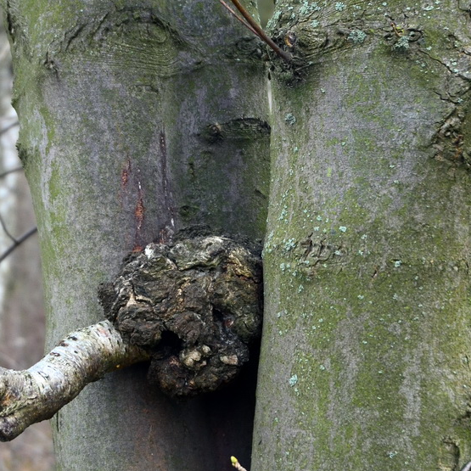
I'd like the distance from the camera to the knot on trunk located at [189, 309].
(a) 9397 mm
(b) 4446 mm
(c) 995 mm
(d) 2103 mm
(c) 995 mm
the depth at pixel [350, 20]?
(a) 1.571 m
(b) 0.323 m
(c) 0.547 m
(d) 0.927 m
(d) 0.927 m
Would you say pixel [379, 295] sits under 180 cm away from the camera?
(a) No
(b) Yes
(b) Yes
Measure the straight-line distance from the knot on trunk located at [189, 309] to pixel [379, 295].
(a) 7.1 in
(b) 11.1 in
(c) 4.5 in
(a) 7.1 in
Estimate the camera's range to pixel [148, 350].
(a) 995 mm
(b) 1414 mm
(a) 995 mm
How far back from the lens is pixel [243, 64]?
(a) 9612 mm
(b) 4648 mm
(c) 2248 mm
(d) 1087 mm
(d) 1087 mm
